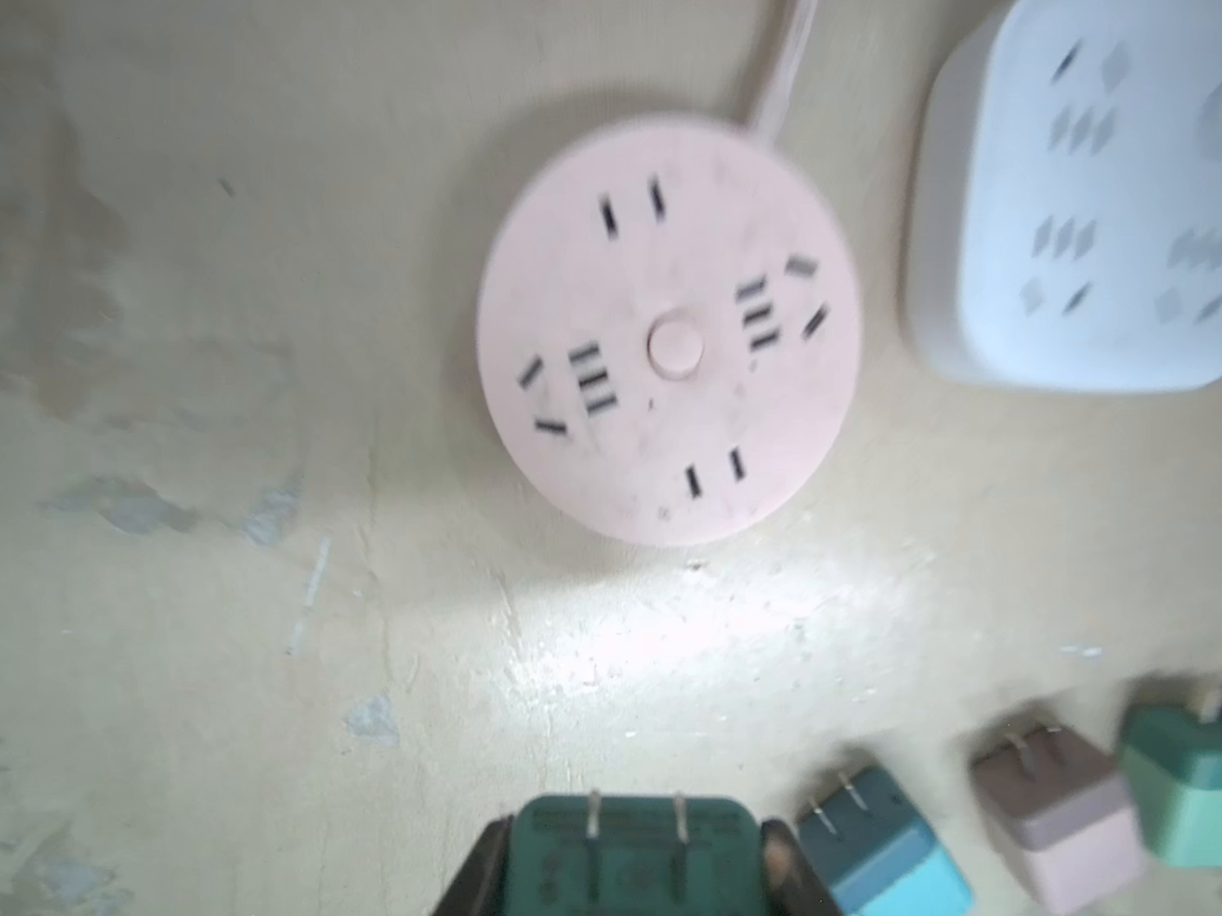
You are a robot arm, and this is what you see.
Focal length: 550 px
Counting pixel columns from the left edge, does the pink round socket at 670,298 sit in a higher-numbered column than the white charger at 1124,120? No
If the arm reached for the image centre instead of the white charger at 1124,120, which way would it need to shift to reach the white charger at 1124,120, left or right? Right
If the photo is revealed on screen with a downward wipe, which of the white charger at 1124,120 or the pink round socket at 670,298 shows up first? The white charger
